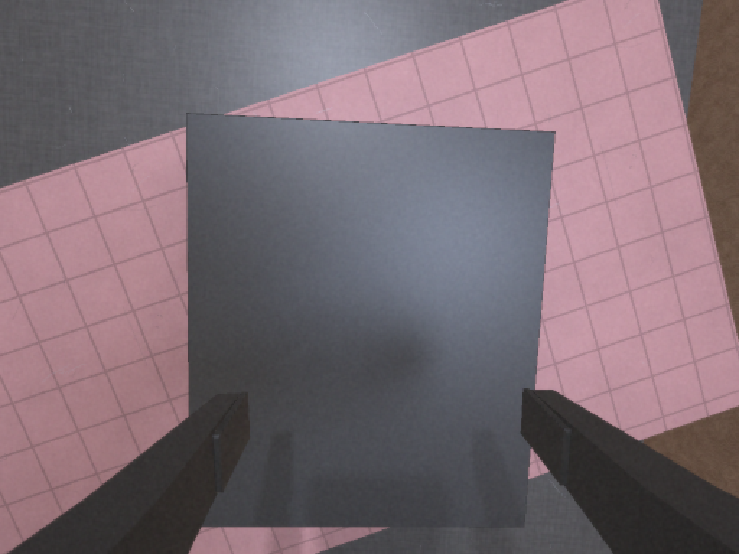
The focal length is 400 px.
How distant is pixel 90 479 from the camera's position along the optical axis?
0.280 metres

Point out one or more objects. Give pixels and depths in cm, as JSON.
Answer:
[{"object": "box", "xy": [367, 315], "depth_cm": 23.0}]

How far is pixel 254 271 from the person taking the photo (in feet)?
0.735

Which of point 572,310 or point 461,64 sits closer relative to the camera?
point 461,64

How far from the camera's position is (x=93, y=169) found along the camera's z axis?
26.0 cm

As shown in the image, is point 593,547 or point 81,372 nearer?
point 81,372

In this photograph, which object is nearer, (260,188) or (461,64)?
(260,188)

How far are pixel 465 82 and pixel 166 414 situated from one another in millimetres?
305

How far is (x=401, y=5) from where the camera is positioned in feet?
0.854

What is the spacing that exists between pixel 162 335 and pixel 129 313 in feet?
0.085

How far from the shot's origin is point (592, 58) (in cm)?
26.8

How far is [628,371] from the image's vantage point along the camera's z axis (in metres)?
0.291

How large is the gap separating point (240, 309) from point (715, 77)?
2.480 feet

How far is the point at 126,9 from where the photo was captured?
0.828 feet

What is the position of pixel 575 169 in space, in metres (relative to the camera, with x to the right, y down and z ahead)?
(0.142, -0.074, 0.275)

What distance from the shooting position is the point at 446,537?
298mm

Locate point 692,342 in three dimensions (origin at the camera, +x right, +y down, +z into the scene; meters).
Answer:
(0.235, 0.048, 0.292)

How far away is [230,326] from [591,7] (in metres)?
0.309
